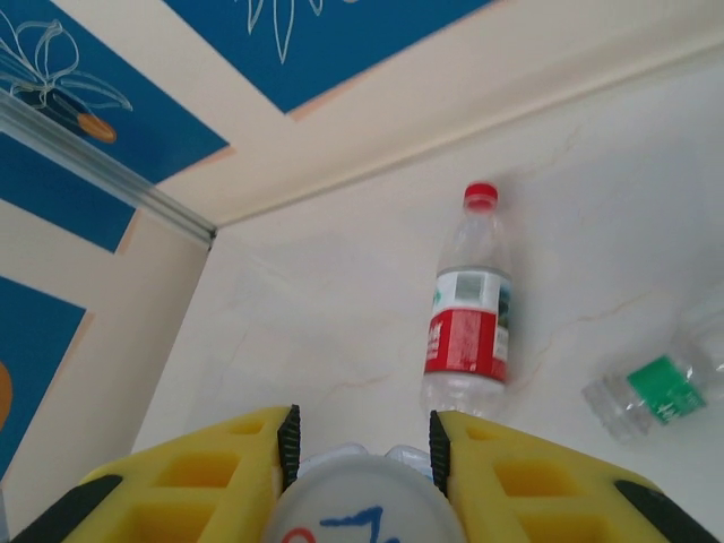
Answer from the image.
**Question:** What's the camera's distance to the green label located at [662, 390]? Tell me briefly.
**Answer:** Maybe 25.8 cm.

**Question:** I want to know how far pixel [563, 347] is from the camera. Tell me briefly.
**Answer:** 34.9 cm.

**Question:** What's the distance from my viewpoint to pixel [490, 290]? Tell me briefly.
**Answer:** Looks like 36.0 cm.

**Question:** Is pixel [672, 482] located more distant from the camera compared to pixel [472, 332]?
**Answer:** Nope

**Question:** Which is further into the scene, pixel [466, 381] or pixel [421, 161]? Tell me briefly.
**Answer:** Probably pixel [421, 161].

